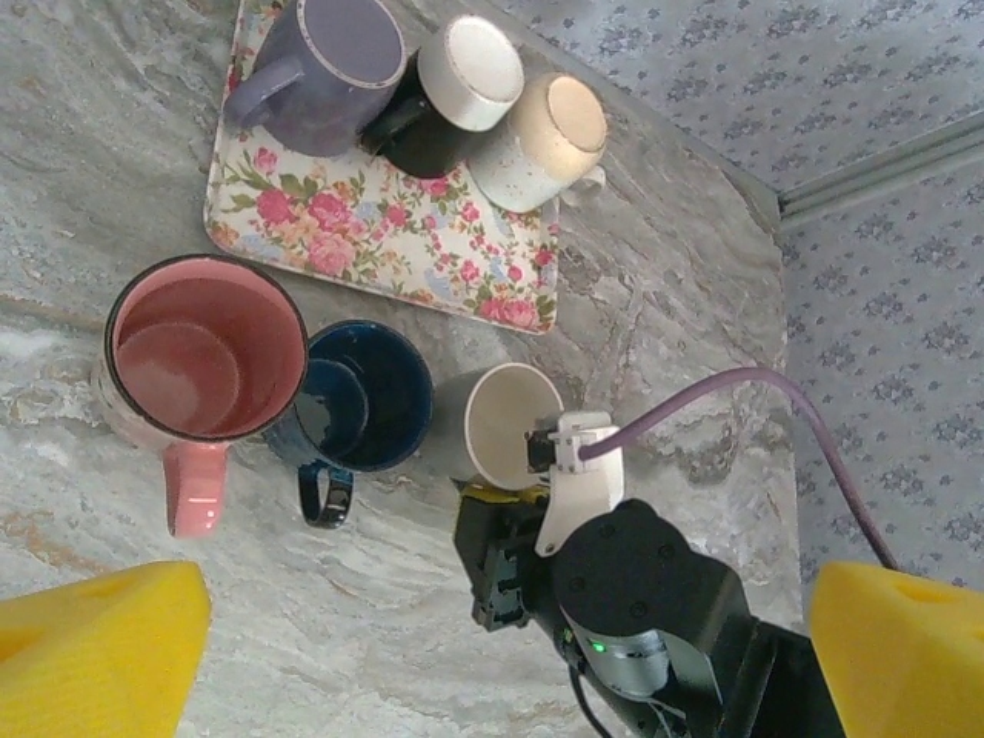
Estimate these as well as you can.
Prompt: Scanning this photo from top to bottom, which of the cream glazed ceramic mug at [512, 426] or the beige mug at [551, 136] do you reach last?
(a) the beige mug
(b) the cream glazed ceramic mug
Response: (b) the cream glazed ceramic mug

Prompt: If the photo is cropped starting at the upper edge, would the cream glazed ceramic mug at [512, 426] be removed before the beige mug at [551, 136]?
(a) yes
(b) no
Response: (b) no

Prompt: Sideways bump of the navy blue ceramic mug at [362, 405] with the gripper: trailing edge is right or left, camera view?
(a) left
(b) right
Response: (b) right

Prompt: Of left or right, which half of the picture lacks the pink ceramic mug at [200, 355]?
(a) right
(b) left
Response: (a) right

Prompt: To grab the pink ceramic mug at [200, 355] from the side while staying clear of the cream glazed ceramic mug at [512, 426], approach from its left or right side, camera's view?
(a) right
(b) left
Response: (b) left

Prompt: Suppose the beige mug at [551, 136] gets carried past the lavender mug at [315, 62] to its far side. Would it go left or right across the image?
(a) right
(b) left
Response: (b) left

